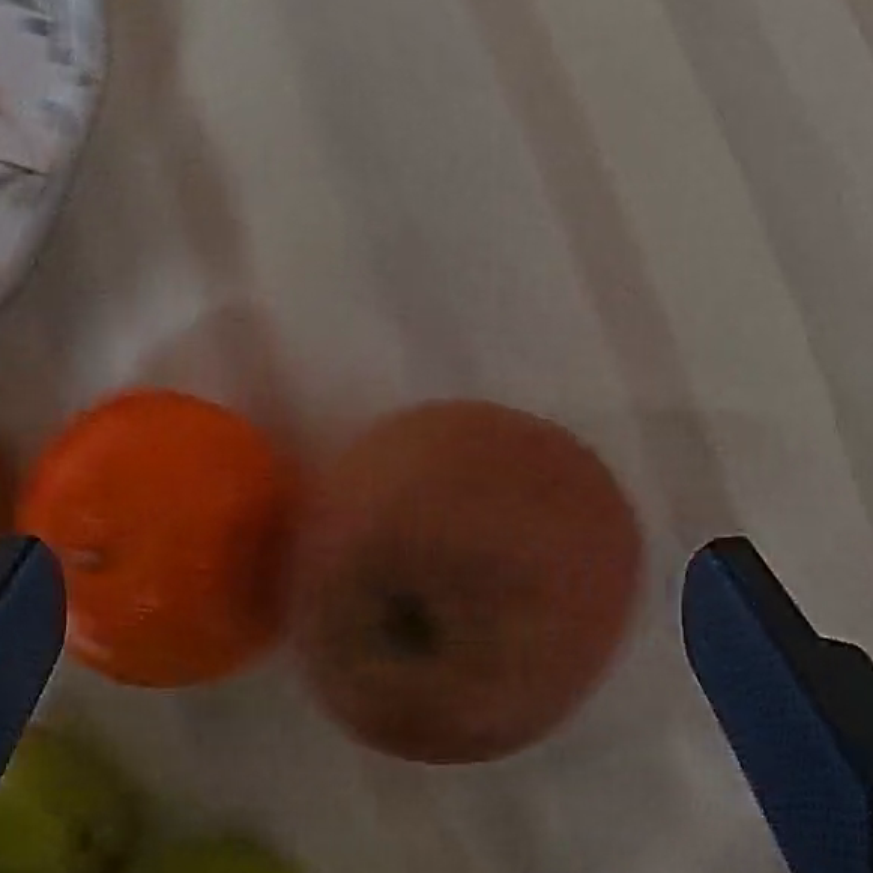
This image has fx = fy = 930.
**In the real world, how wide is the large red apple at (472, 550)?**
Around 5.7 cm, I'd say.

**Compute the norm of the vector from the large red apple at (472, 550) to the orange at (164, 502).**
About 6.2 cm apart.

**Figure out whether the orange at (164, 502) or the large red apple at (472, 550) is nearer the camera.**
The large red apple sits closer.

